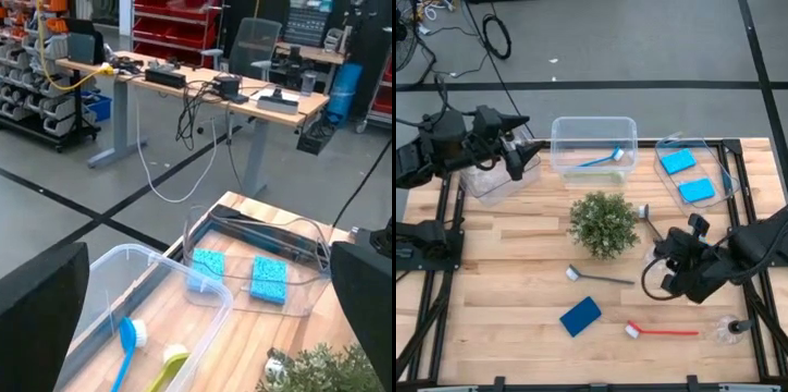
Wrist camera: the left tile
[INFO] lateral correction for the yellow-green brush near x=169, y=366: left
